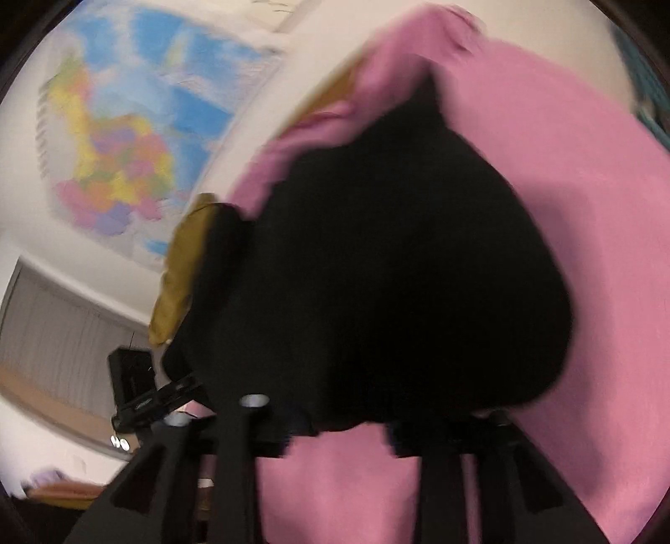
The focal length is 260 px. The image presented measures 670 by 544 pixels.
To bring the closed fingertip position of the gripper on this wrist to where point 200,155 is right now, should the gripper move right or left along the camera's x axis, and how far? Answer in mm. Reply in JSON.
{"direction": "left", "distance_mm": 289}

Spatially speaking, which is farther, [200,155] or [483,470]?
[200,155]

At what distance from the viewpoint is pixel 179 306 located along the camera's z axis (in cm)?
50.8

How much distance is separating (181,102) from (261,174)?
0.759 ft

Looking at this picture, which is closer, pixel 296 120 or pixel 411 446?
pixel 411 446

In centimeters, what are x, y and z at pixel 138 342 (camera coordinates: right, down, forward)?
(-131.9, 38.4, 131.1)

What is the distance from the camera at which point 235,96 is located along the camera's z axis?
0.335 m

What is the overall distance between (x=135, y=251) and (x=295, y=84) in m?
0.824

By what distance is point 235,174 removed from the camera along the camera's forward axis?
49.3 cm

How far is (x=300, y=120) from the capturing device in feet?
1.243

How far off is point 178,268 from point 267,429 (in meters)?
0.518

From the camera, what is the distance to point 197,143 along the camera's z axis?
1.348 ft

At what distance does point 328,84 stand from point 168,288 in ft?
1.752

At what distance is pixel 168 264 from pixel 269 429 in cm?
56.1

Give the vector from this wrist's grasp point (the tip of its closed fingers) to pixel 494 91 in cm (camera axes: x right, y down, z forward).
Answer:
(14.2, -21.2, 2.0)

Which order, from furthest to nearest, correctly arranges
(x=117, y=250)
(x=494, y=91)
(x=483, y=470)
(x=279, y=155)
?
(x=117, y=250) → (x=279, y=155) → (x=494, y=91) → (x=483, y=470)

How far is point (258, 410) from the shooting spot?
79 millimetres

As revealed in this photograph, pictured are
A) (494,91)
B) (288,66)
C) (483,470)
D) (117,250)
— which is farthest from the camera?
(117,250)

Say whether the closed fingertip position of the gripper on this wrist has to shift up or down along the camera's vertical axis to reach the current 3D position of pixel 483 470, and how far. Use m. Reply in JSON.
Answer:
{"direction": "down", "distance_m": 0.022}

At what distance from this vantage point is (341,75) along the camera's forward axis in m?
0.310

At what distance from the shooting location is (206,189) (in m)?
0.524

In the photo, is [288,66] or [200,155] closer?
[288,66]

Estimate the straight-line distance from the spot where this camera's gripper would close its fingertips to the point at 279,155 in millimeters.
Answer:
414

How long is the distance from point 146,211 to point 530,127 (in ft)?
2.716

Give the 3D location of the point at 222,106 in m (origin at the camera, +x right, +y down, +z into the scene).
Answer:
(-0.206, -0.322, 0.347)

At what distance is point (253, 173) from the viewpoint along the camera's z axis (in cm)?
47.2

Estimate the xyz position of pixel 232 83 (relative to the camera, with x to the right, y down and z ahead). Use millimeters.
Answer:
(-178, -342, 311)
